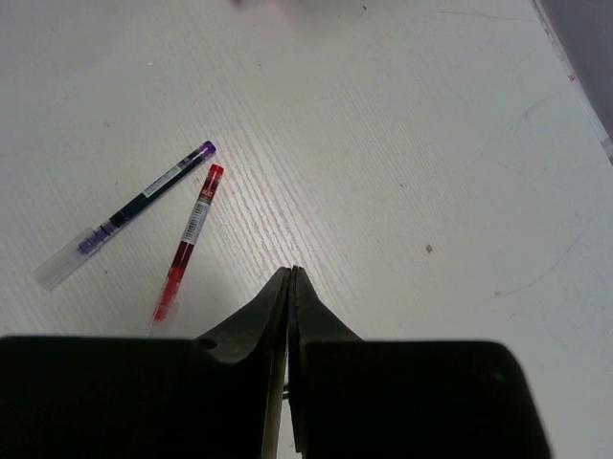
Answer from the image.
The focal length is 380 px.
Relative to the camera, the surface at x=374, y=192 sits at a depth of 0.30m.
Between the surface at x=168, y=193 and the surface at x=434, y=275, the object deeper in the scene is the surface at x=434, y=275.
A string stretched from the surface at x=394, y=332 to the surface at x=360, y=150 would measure 0.14m.
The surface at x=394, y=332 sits 0.29m from the camera.
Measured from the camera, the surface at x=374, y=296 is 0.29m away.
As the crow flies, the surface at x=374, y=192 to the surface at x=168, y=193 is 0.15m.
